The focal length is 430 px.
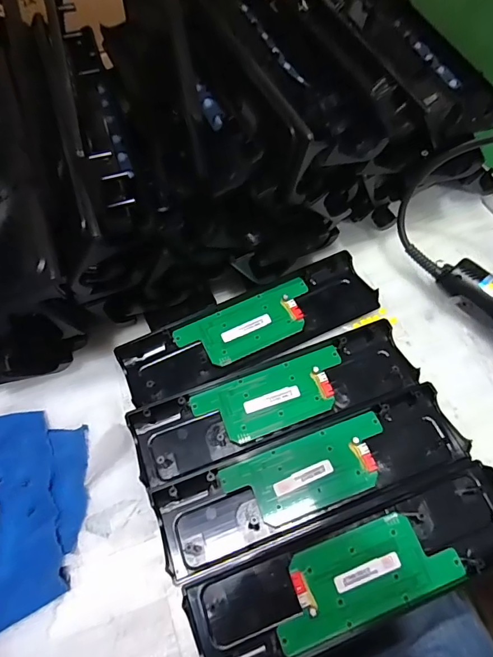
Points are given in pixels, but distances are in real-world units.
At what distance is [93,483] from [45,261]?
0.19m

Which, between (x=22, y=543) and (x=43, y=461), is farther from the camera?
(x=43, y=461)

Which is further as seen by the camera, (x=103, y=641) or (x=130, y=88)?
(x=130, y=88)

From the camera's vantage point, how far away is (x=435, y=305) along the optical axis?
0.42 metres

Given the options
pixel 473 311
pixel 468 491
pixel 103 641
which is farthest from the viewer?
pixel 473 311

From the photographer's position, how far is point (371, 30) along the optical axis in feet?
1.48

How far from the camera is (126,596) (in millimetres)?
313

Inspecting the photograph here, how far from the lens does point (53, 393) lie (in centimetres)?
39.2

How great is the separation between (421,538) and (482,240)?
304 millimetres

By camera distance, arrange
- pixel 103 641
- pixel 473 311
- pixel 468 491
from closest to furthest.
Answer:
1. pixel 103 641
2. pixel 468 491
3. pixel 473 311

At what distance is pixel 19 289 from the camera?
0.31 metres

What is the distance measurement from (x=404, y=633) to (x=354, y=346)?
31.1cm

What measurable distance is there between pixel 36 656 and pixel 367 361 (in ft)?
1.10

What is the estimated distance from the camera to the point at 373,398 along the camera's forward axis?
1.227 feet

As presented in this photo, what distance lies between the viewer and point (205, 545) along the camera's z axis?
32.5cm

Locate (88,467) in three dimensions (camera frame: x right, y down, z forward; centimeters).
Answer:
(-13.1, 11.6, 35.8)

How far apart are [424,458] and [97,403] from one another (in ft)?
0.93

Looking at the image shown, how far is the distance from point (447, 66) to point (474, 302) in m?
0.24

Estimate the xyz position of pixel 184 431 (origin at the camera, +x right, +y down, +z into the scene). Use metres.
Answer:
(-0.053, 0.088, 0.369)

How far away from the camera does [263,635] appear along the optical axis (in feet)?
0.98

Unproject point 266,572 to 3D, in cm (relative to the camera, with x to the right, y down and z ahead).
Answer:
(1.5, 17.8, 31.4)

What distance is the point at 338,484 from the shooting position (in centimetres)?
33.6

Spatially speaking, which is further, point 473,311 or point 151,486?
point 473,311
